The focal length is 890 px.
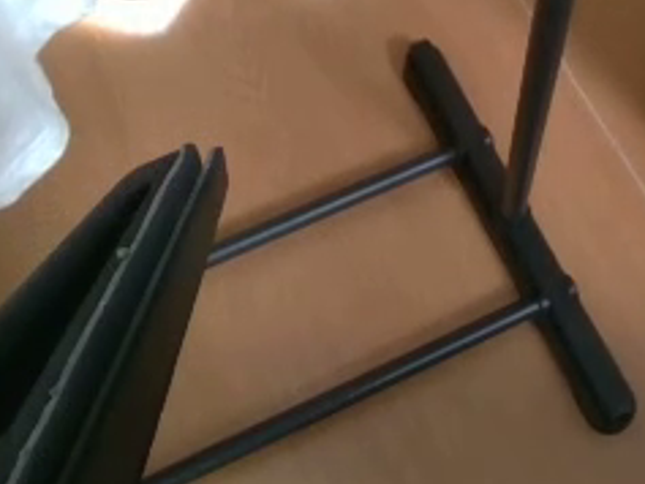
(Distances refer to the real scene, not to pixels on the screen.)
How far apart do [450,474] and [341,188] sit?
27.7 cm

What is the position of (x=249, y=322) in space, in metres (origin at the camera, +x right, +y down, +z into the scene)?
(-0.061, 0.070, 0.812)

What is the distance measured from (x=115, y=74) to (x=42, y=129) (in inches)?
17.46

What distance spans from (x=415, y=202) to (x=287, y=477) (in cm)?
27.1

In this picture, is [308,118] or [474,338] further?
[308,118]

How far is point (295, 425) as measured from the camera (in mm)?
754

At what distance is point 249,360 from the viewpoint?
798 millimetres

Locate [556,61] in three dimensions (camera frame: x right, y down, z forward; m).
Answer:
(0.147, -0.115, 0.544)

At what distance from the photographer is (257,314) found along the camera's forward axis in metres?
0.813

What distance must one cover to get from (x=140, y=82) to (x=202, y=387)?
0.322 m

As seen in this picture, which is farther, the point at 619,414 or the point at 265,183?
the point at 265,183

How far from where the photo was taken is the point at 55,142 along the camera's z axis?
52.2cm

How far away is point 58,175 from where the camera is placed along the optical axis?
888mm

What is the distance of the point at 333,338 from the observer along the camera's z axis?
0.797 m

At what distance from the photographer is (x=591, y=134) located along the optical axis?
2.768 feet

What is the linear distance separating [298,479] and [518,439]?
186 millimetres

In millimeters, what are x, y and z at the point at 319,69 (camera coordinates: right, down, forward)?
(0, -176, 907)

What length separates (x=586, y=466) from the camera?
72.6 cm

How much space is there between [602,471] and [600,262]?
0.189m

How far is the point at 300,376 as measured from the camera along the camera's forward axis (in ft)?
2.584

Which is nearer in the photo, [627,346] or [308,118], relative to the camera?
[627,346]
